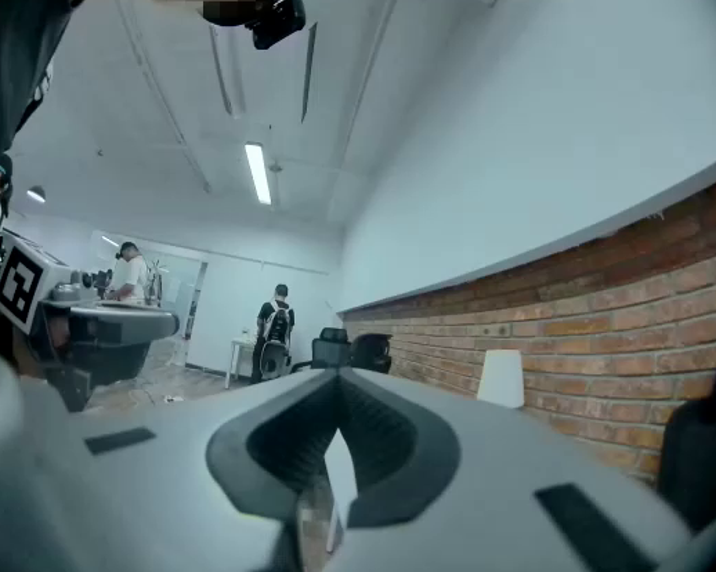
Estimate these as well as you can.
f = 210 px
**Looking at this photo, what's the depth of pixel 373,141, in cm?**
208.2 cm

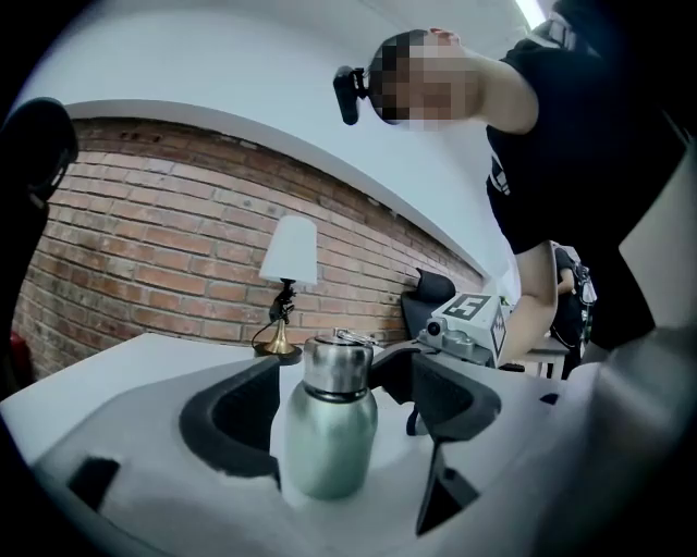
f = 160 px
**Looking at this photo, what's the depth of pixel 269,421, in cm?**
6.2 cm

